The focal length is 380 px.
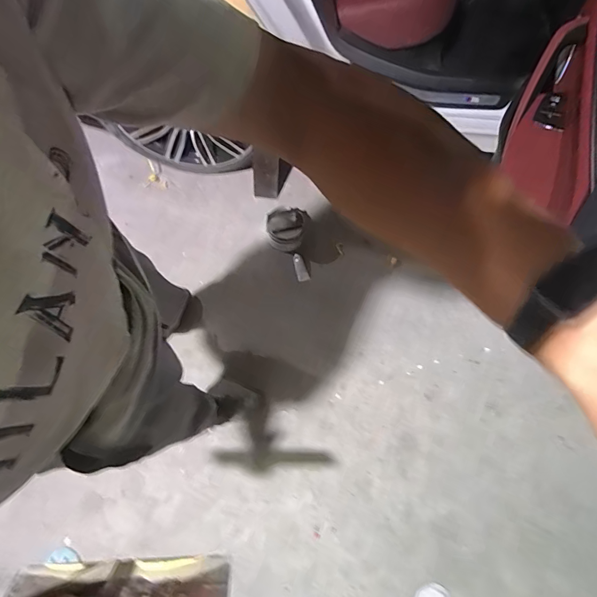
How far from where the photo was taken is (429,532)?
48.37 inches

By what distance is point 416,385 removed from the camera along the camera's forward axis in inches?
54.53

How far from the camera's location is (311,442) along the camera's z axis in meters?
1.310

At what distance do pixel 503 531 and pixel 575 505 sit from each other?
0.267 meters

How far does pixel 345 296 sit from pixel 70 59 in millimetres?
1301

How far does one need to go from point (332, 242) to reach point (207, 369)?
67.7cm

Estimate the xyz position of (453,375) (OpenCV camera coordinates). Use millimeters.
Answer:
(563, 278, 1391)

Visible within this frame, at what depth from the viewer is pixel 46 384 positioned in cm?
26.9

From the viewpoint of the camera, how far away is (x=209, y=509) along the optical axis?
1246 mm

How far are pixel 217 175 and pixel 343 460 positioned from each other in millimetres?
1166

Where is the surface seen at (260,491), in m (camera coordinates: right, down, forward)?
(-0.126, 0.635, 1.263)

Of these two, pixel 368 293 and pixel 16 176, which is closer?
pixel 16 176

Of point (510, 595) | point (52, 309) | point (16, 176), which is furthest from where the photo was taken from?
point (510, 595)

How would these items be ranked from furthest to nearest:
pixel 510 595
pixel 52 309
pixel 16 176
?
pixel 510 595 → pixel 52 309 → pixel 16 176

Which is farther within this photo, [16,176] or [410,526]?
[410,526]

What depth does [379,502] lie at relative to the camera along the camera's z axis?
126.2 centimetres

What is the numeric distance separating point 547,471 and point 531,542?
230mm

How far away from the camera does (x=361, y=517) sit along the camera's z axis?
4.087 ft

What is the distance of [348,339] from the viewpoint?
1.413 meters

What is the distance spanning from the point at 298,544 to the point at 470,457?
63.0cm

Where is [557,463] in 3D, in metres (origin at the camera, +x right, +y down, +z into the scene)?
(0.873, 0.558, 1.292)

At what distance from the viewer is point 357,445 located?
4.312 feet

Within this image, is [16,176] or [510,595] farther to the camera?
[510,595]
